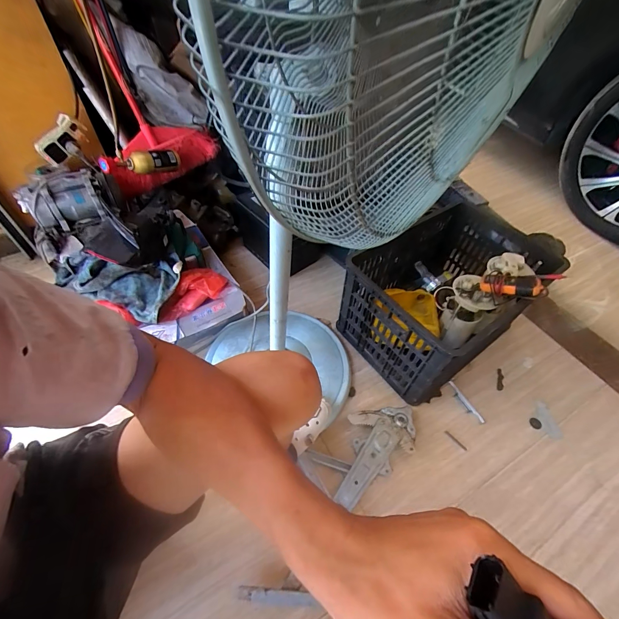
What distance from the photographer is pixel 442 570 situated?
5.78 inches

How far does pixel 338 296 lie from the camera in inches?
39.86

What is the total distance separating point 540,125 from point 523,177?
0.979 feet

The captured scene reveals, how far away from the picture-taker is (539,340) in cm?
94.6

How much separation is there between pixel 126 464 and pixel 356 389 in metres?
0.597

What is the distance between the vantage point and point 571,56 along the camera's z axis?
1.118 m

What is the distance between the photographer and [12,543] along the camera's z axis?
320 mm

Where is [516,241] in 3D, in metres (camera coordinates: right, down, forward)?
(0.557, -0.184, 0.858)

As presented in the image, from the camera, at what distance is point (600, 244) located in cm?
124.6

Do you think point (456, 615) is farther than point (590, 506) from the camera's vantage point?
No

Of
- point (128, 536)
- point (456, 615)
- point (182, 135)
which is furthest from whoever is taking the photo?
point (182, 135)

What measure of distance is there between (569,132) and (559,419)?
1175mm

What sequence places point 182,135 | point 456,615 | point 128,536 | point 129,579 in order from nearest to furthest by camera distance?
point 456,615
point 128,536
point 129,579
point 182,135

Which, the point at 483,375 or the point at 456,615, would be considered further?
the point at 483,375

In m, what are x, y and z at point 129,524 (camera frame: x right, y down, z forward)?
(-0.204, 0.244, 0.362)

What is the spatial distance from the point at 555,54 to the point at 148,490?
5.547 feet

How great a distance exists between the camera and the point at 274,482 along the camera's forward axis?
199 mm

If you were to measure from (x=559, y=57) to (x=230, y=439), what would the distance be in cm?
163.0

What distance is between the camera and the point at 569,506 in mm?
684

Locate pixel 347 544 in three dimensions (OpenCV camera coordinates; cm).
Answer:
(2.0, 12.3, 16.7)

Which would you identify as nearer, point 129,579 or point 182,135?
point 129,579

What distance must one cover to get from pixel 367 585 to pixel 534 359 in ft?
3.188

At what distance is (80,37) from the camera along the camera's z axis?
0.739 metres
